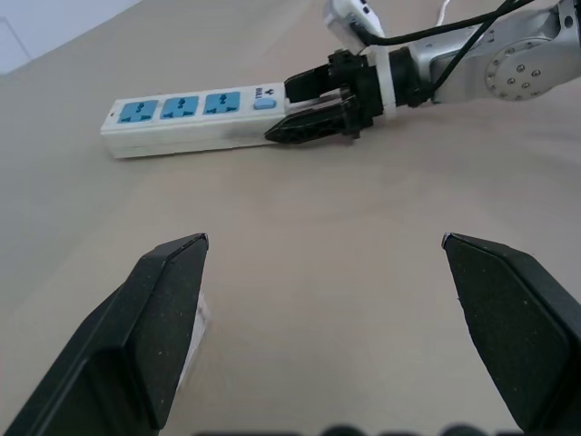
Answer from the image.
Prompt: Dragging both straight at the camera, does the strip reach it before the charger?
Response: No

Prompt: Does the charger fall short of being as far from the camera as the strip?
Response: Yes

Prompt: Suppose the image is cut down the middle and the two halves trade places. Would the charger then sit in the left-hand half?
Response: No

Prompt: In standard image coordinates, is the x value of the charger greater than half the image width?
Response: No

